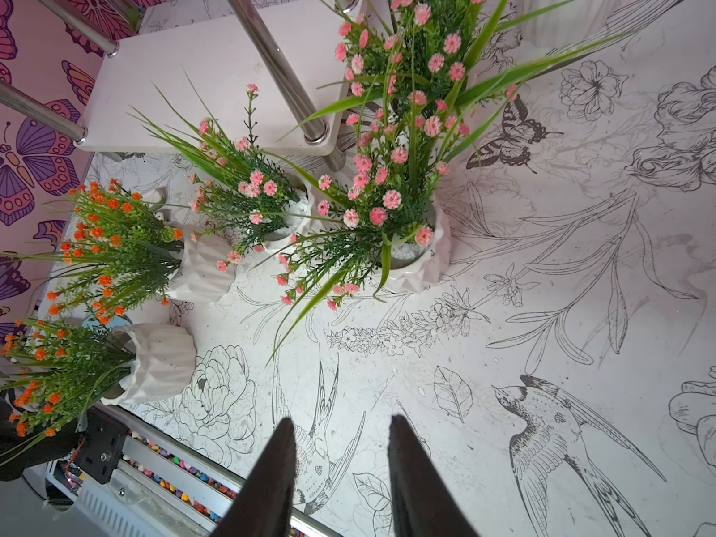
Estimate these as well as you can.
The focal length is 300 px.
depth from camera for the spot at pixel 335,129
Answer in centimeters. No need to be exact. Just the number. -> 33
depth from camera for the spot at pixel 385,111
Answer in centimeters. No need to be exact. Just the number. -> 20
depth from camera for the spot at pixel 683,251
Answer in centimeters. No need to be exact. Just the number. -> 27
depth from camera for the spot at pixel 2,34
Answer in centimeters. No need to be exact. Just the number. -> 50
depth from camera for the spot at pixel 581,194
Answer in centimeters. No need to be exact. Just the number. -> 30
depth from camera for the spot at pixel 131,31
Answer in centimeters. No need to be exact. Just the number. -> 64
